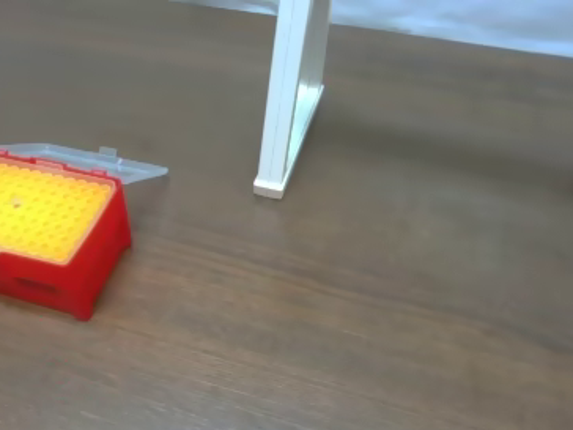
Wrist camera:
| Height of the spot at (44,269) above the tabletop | 5 centimetres |
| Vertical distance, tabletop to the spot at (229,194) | 0 centimetres |
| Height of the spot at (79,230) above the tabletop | 6 centimetres |
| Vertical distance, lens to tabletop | 30 centimetres |
